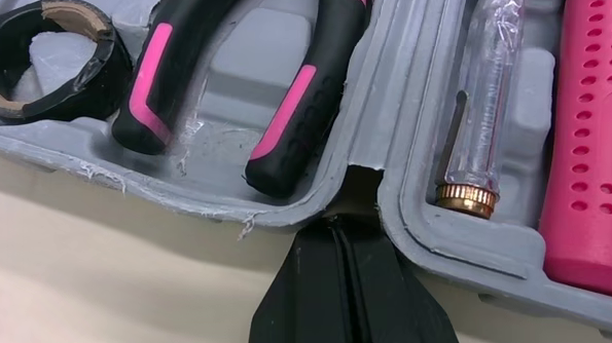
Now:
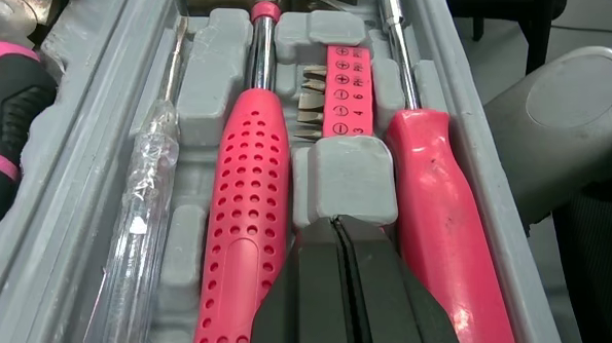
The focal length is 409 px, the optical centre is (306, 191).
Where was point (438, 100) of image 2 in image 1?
out of view
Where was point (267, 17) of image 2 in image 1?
out of view
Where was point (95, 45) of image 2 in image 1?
out of view
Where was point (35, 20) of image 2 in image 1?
out of view
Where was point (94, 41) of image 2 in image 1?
out of view
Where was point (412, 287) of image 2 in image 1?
on the gripper
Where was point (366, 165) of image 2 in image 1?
out of view
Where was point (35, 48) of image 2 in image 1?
out of view
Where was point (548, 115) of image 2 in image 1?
out of view
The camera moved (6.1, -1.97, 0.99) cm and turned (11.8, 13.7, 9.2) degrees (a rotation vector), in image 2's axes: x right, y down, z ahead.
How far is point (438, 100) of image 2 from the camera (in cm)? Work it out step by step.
Match in image 1: out of view, so can't triangulate
Depth ≈ 13.7 cm
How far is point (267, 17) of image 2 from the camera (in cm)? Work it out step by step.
Match in image 1: out of view, so can't triangulate
Depth ≈ 15.3 cm
